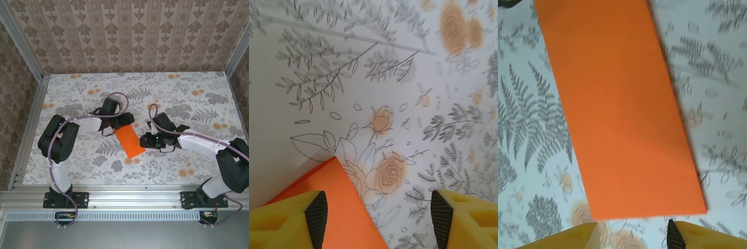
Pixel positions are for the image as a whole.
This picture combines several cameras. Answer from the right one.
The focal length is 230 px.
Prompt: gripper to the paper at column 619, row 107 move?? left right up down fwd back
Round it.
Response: 1 cm to the left, then 3 cm up, then 8 cm forward.

